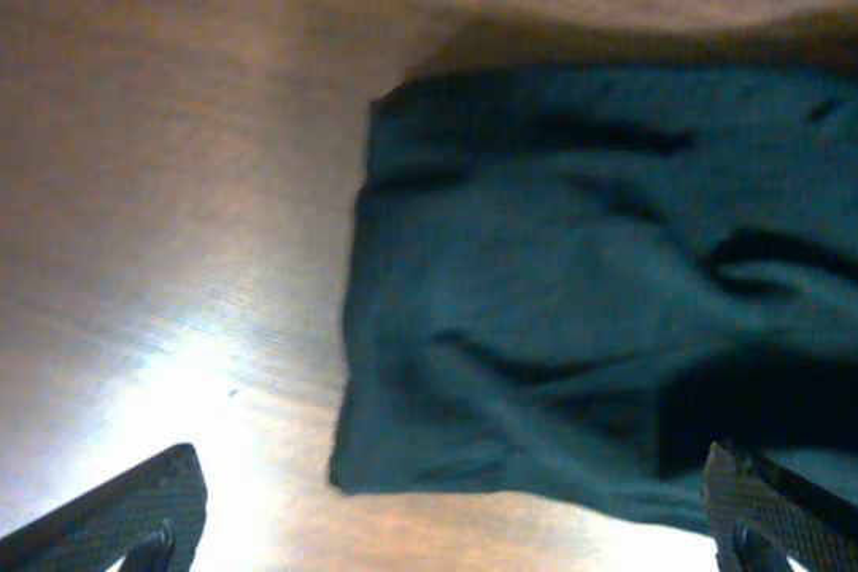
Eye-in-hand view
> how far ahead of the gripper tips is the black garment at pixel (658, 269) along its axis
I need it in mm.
Roughly 106 mm
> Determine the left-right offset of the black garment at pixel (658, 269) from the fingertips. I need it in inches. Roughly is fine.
3 in to the right
